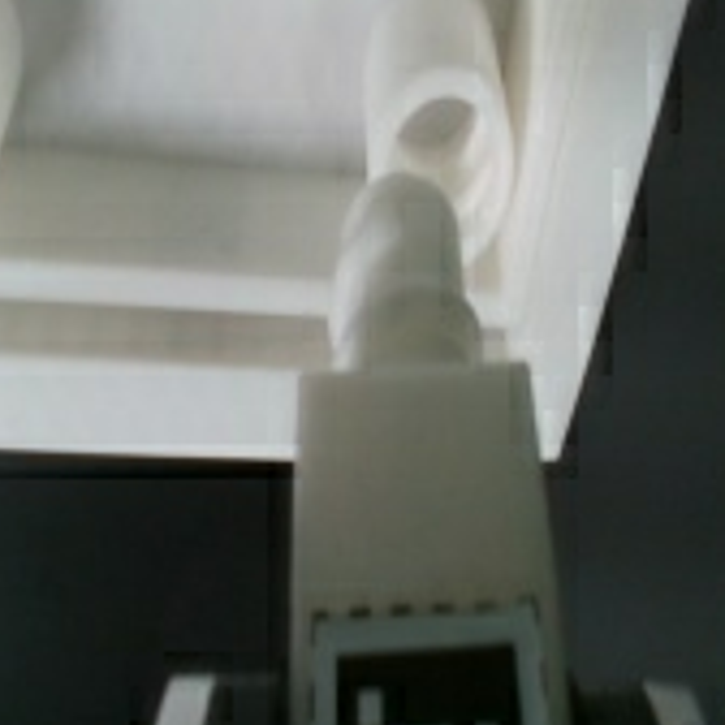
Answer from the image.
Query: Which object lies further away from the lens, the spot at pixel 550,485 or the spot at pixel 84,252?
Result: The spot at pixel 550,485
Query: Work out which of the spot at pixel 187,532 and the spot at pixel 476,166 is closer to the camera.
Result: The spot at pixel 476,166
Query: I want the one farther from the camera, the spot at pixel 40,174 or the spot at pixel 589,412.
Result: The spot at pixel 589,412
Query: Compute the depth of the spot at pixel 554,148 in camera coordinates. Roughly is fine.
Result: 15cm
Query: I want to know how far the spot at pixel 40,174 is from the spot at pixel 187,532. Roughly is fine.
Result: 10cm
